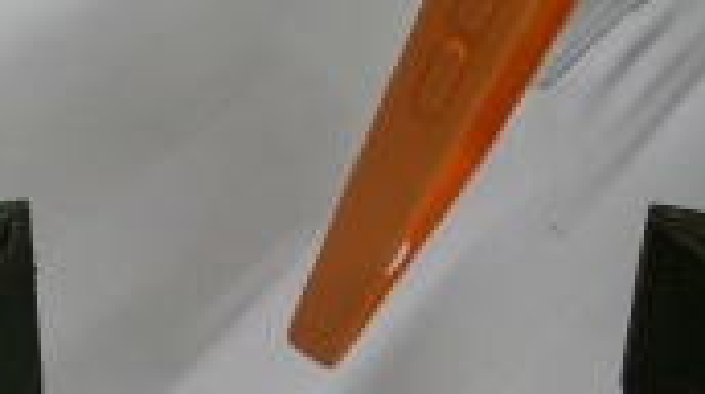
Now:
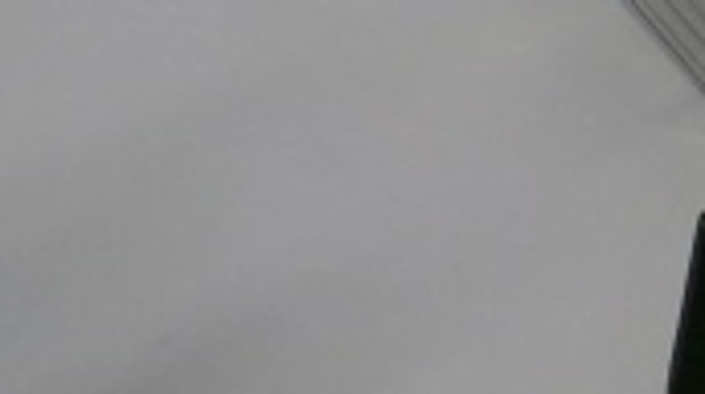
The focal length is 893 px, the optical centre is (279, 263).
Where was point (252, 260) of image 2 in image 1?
out of view
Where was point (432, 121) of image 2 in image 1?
[183, 142]
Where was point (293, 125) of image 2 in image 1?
[22, 182]
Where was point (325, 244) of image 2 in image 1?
[73, 312]
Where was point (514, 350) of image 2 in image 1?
[297, 384]
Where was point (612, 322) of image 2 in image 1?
[404, 326]
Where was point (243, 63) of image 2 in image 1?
out of view
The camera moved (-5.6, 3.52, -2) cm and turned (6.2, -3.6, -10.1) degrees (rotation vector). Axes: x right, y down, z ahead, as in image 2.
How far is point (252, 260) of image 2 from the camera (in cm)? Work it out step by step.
Match in image 1: out of view, so can't triangulate
Depth ≈ 24.5 cm
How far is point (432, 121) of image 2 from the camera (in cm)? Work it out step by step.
Match in image 1: (183, 142)
Lens distortion: small
Corrected for the turn = (183, 142) rotated by (-6.2, 3.6, 10.1) degrees = (254, 229)
Parallax in x = 254 - 432 = -178 px
Pixels from centre = 254 - 279 = -25 px
Depth = (focal length * move right - pixels from centre * move ahead) / parallax = (893 * (-5.6) - (-25) * (-2)) / (-178) = (-5000.8 - 50) / (-178) = -5050.8 / (-178) = 28.4 cm
